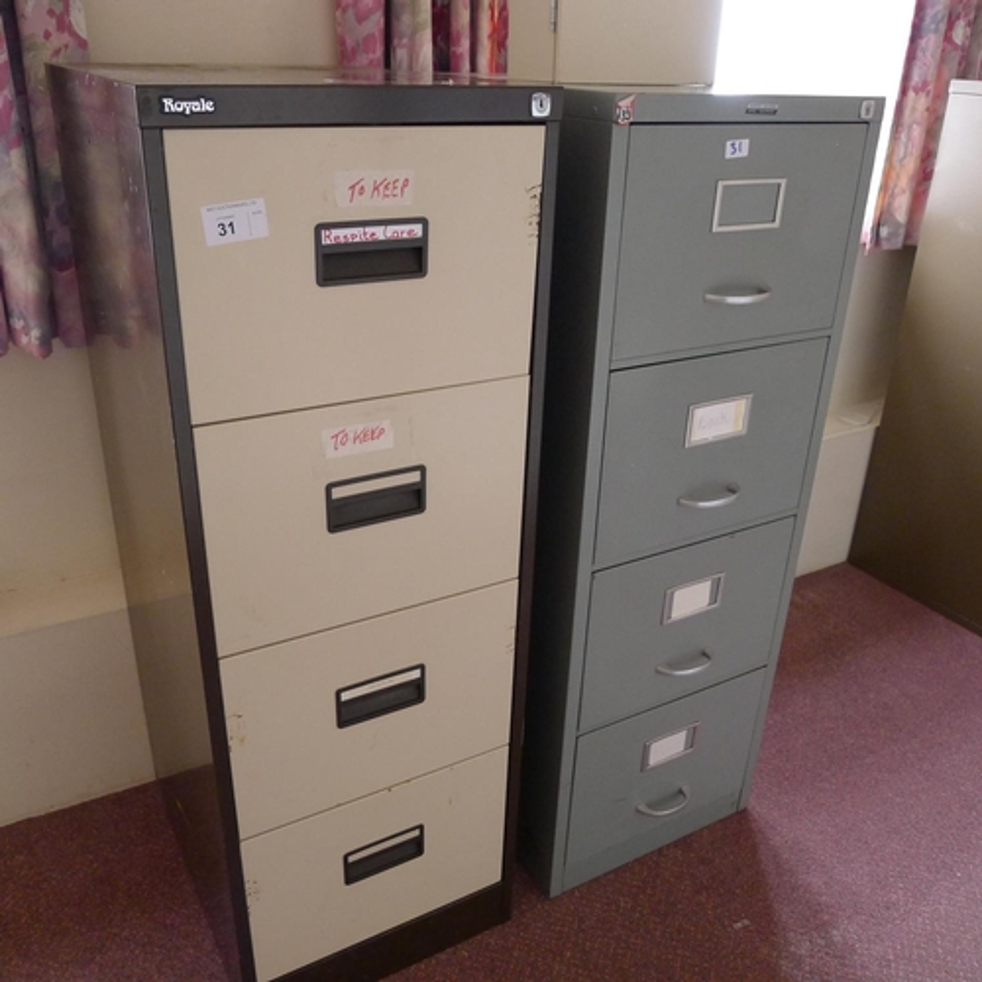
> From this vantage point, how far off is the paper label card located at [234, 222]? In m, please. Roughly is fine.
1.7 m
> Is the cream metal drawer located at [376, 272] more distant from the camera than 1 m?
yes
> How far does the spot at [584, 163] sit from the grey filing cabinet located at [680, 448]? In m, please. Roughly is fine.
0.5 m
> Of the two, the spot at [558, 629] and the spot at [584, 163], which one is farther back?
the spot at [558, 629]
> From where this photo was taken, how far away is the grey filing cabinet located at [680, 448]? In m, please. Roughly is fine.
2.1 m
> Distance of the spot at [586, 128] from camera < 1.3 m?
no
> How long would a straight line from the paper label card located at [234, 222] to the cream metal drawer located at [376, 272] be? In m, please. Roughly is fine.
0.2 m
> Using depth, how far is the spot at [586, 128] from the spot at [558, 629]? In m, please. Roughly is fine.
0.8 m
